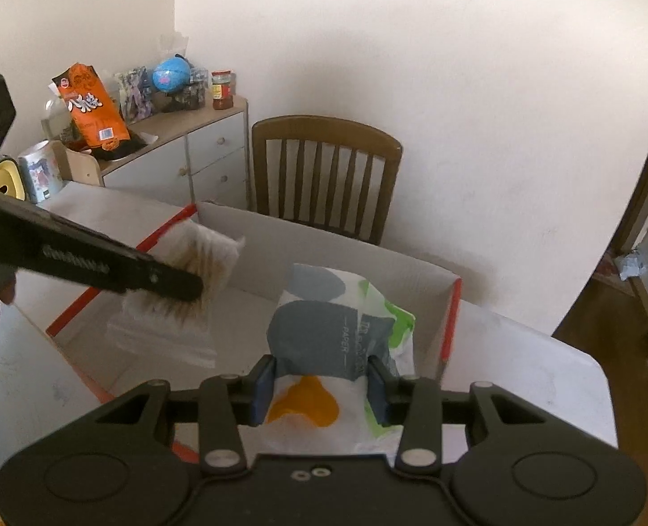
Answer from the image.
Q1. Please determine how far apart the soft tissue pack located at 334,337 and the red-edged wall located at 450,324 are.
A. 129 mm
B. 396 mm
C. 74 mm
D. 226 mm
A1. A.

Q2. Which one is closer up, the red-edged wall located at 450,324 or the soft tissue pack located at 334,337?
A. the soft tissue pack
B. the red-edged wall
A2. A.

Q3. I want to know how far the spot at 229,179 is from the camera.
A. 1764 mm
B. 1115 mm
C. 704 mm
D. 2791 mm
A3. B.

